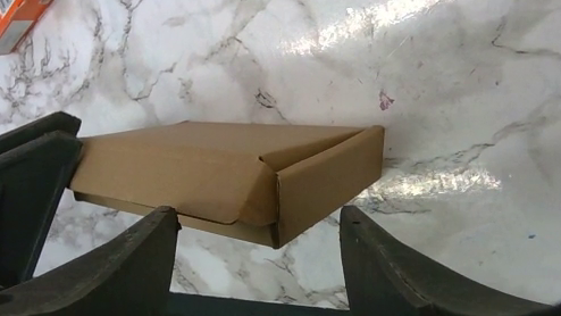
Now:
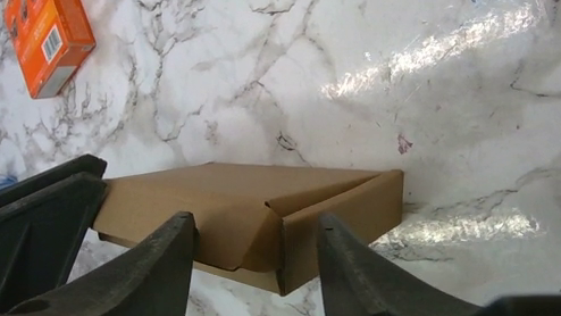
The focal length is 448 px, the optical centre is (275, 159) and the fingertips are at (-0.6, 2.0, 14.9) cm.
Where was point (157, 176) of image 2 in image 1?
[135, 135]
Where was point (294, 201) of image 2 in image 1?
[286, 156]
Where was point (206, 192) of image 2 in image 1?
[193, 149]
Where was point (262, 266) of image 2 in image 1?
[258, 220]
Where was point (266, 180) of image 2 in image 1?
[251, 137]
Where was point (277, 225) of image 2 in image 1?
[272, 180]
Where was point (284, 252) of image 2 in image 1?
[278, 207]
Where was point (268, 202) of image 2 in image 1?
[262, 157]
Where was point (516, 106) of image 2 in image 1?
[496, 62]
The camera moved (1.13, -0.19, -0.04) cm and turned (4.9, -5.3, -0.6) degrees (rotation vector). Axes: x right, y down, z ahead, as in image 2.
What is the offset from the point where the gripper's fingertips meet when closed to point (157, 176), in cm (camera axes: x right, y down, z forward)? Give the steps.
Same point in image 1: (135, 135)
Lens distortion: small
Corrected for the turn = (135, 135) rotated by (-4.9, 5.3, 0.6) degrees = (180, 172)
Parallax in x = 180 - 157 = 23 px
Pixels from centre = 180 - 275 = -95 px
Depth = (focal length * move right - pixels from centre * move ahead) / parallax = (448 * 1.13 - (-95) * (-0.04)) / 23 = (506.24 - 3.8) / 23 = 502.44 / 23 = 21.8 cm
Right of the camera = (x - centre x) * depth / focal length = (157 - 275) * 21.8 / 448 = -5.7 cm
Down from the camera = (y - centre y) * depth / focal length = (176 - 159) * 21.8 / 448 = 0.8 cm
Offset = (right, down, depth) - fingertips = (-5.7, 0.8, 21.8) - (-0.6, 2.0, 14.9) = (-5.1, -1.2, 6.9) cm
Would closing now pinch that exact spot? no
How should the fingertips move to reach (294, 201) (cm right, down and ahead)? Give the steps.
Same point in image 1: (286, 156)
Lens distortion: small
Corrected for the turn = (286, 156) rotated by (-4.9, 5.3, 0.6) degrees = (328, 195)
Parallax in x = 328 - 294 = 34 px
Pixels from centre = 328 - 275 = 53 px
Depth = (focal length * move right - pixels from centre * move ahead) / parallax = (448 * 1.13 - 53 * (-0.04)) / 34 = (506.24 - (-2.12)) / 34 = 508.36 / 34 = 15.0 cm
Right of the camera = (x - centre x) * depth / focal length = (294 - 275) * 15.0 / 448 = 0.6 cm
Down from the camera = (y - centre y) * depth / focal length = (201 - 159) * 15.0 / 448 = 1.4 cm
Offset = (right, down, depth) - fingertips = (0.6, 1.4, 15.0) - (-0.6, 2.0, 14.9) = (1.2, -0.6, 0.1) cm
Would closing now pinch that exact spot? yes
